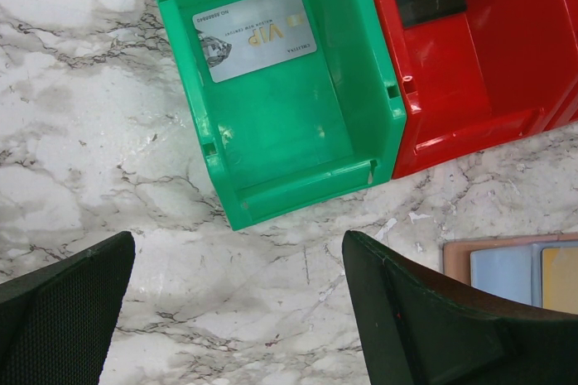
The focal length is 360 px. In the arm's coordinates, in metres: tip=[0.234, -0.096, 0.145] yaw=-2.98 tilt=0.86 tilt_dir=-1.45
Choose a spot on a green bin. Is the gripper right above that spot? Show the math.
Green bin: pixel (287, 75)
Where the gripper would land: (236, 220)
Gap right in the image ~ 0.040 m
Gap up in the image ~ 0.110 m
Image right, in the arm's axes = (cos(yaw), sin(yaw)) = (cos(-2.98), sin(-2.98)) = (-0.987, -0.161)
Image up, in the arm's axes = (-sin(yaw), cos(yaw)) = (0.161, -0.987)
Move = gap right * image right + gap up * image up = 0.040 * (-0.987, -0.161) + 0.110 * (0.161, -0.987) = (-0.022, -0.115) m
New position = tip + move = (0.234, -0.096) + (-0.022, -0.115) = (0.212, -0.211) m
Length of the move = sqrt((-0.022)**2 + (-0.115)**2) = 0.117 m
Lined up (within 0.02 m)? 0.117 >= 0.02, so no
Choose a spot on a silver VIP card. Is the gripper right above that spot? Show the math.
Silver VIP card: pixel (256, 34)
Where the gripper would land: (236, 220)
Gap right in the image ~ 0.016 m
Gap up in the image ~ 0.141 m
Image right, in the arm's axes = (cos(yaw), sin(yaw)) = (cos(-2.98), sin(-2.98)) = (-0.987, -0.161)
Image up, in the arm's axes = (-sin(yaw), cos(yaw)) = (0.161, -0.987)
Move = gap right * image right + gap up * image up = 0.016 * (-0.987, -0.161) + 0.141 * (0.161, -0.987) = (0.007, -0.142) m
New position = tip + move = (0.234, -0.096) + (0.007, -0.142) = (0.241, -0.238) m
Length of the move = sqrt(0.007**2 + (-0.142)**2) = 0.142 m
Lined up (within 0.02 m)? 0.142 >= 0.02, so no
